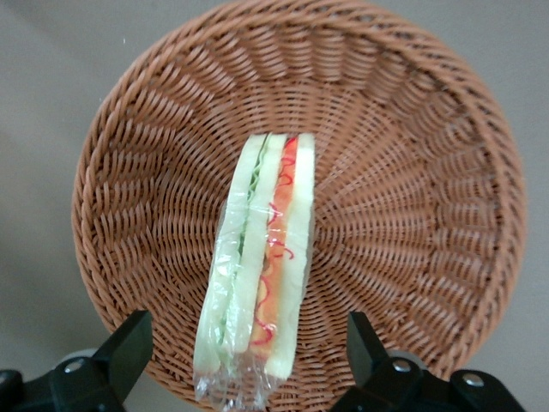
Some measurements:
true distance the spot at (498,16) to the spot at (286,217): 20.9 cm
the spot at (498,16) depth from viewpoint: 23.2 cm
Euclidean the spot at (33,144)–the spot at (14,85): 4.5 cm
